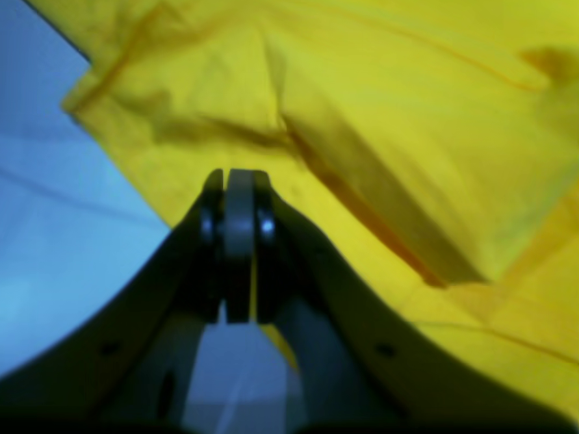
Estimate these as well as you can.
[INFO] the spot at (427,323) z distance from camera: 16.4 cm
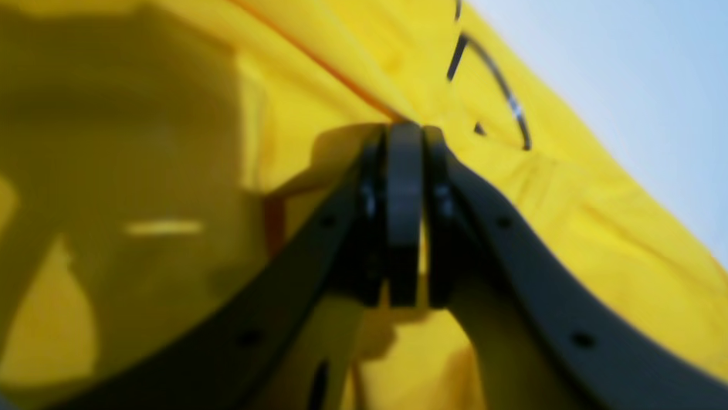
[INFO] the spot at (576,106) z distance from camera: 16.7 cm
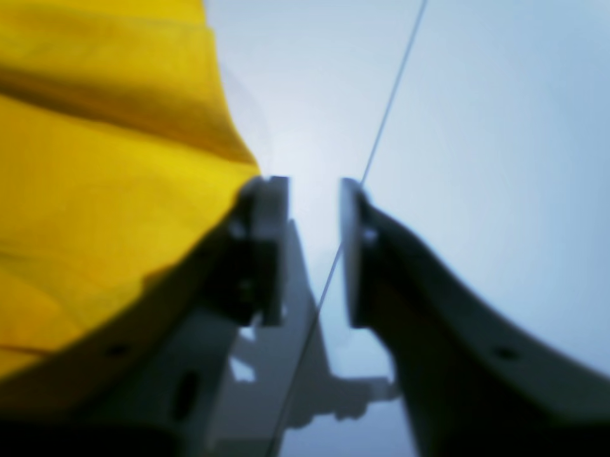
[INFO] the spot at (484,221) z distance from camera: 21.4 cm
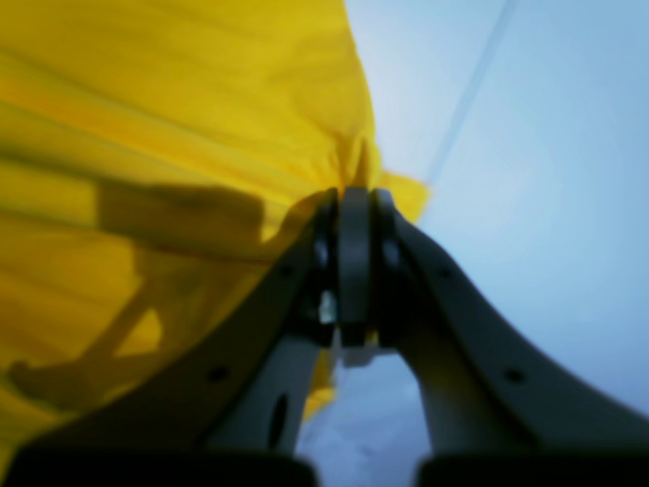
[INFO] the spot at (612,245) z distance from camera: 21.4 cm
